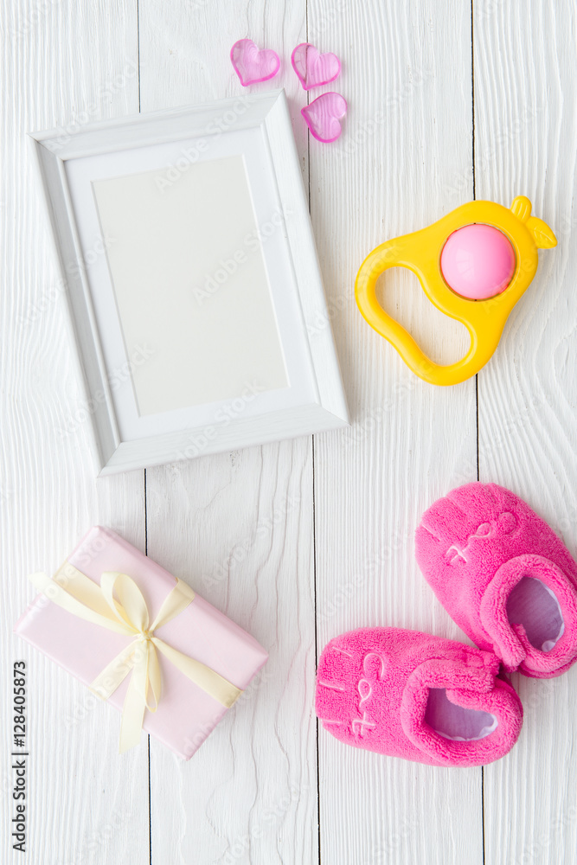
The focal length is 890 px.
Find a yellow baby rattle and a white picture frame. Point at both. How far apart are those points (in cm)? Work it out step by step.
Yellow baby rattle: pixel (460, 278), depth ≈ 47.5 cm
White picture frame: pixel (170, 272), depth ≈ 49.3 cm
Gap in the image plane ≈ 15.8 cm
Depth gap = 49.3 - 47.5 = 1.8 cm
Straight-line distance = sqrt(gap in the image plane^2 + depth gap^2) = sqrt(15.8^2 + 1.8^2) = 15.9 cm
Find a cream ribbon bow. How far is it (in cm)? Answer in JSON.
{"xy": [141, 642], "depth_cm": 48.0}
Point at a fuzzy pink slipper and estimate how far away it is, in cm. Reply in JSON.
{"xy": [416, 697], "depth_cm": 47.0}
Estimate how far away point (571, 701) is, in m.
0.51
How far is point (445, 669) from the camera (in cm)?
47.2
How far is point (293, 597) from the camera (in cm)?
51.0
